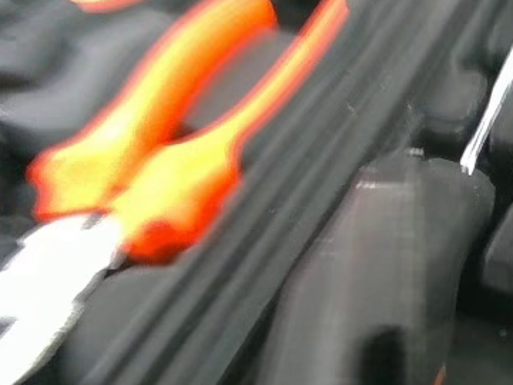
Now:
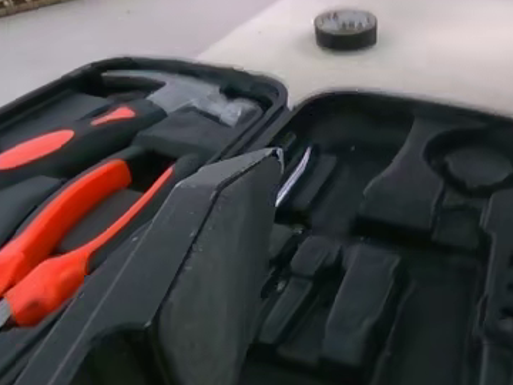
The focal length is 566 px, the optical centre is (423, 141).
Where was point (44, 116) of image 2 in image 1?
out of view
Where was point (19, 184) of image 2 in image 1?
[114, 24]
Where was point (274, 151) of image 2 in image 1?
on the gripper
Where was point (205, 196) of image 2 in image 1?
on the gripper
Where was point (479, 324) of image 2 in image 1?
out of view
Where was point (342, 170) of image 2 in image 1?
out of view
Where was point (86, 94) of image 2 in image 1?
out of view
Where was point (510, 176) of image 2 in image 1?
out of view
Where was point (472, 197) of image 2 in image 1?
out of view
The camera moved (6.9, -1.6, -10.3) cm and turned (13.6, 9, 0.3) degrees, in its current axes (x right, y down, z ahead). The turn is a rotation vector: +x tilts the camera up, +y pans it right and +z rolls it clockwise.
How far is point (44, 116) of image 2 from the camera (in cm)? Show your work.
Match in image 1: out of view, so can't triangulate
Estimated depth ~ 30.6 cm
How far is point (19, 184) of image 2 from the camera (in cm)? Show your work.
Match in image 1: (114, 24)
Lens distortion: too large to triangulate
Estimated depth ~ 25.4 cm
